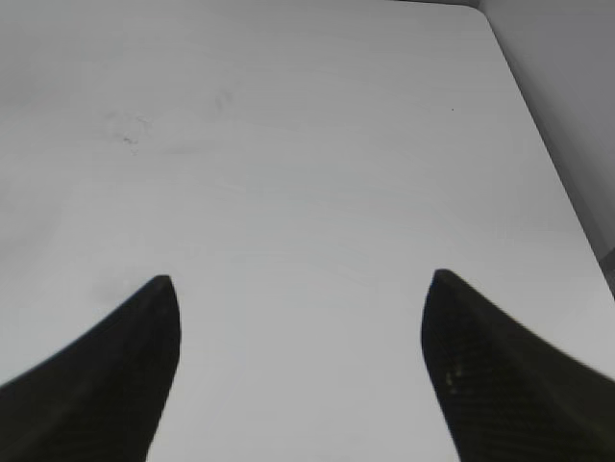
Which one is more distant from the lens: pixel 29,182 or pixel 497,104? pixel 497,104
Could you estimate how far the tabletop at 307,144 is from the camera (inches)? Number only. 17.5
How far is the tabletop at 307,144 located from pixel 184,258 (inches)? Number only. 6.3
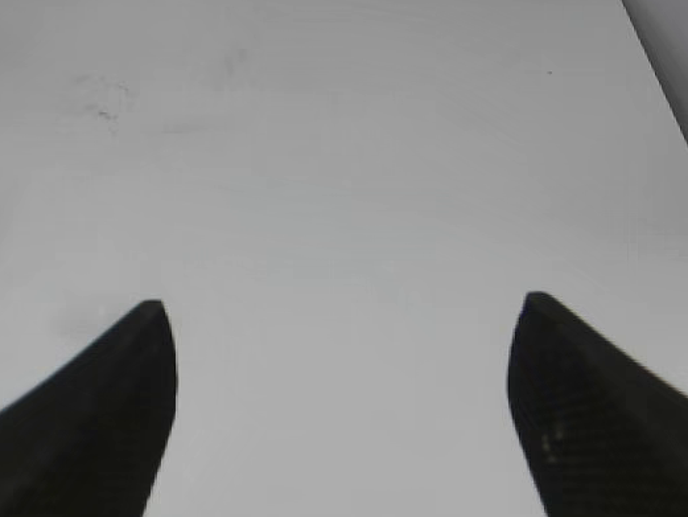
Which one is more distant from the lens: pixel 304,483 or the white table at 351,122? white table at 351,122
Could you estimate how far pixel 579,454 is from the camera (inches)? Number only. 3.8
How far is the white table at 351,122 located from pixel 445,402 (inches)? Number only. 7.9
